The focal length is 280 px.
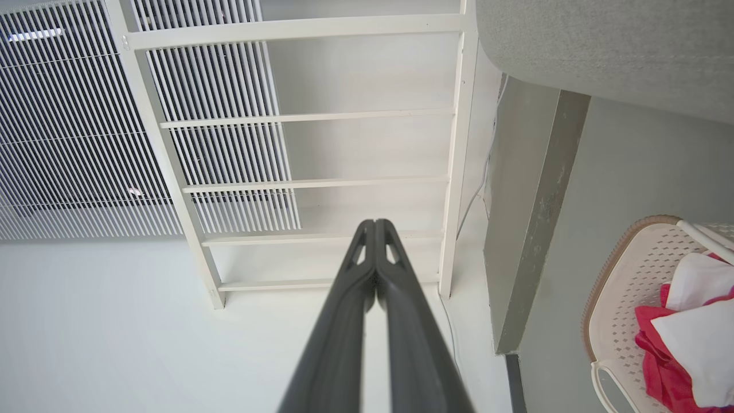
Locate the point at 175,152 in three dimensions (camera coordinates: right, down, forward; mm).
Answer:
(-581, -146, 811)

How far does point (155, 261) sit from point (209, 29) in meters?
0.96

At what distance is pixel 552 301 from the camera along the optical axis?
30.23 inches

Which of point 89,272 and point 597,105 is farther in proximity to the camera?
point 89,272

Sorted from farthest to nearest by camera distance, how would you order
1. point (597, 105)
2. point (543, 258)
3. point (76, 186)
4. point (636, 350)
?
1. point (76, 186)
2. point (543, 258)
3. point (597, 105)
4. point (636, 350)

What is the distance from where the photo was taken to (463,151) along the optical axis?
0.80 metres

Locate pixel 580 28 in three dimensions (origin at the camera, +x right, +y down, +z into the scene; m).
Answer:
(0.157, -0.130, 0.205)

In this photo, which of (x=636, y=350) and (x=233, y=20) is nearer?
(x=636, y=350)

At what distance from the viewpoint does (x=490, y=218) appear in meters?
1.01

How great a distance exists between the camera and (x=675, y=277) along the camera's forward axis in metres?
0.38

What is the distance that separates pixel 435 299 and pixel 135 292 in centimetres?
119.0

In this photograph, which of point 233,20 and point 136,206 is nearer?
point 233,20

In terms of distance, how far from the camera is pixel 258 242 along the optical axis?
3.084 feet

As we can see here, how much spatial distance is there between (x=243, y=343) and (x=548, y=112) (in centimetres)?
119.5

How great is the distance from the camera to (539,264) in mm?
796

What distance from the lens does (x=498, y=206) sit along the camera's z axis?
935mm

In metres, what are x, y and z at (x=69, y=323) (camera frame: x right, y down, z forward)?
(-1.217, 0.491, 1.033)

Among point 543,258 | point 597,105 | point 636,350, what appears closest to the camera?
point 636,350

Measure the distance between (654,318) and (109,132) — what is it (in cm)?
148.1

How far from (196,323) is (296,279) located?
0.42 meters

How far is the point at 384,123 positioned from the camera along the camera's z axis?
1.00 m

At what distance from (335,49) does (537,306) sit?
1.02m

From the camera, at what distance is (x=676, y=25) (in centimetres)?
13.3
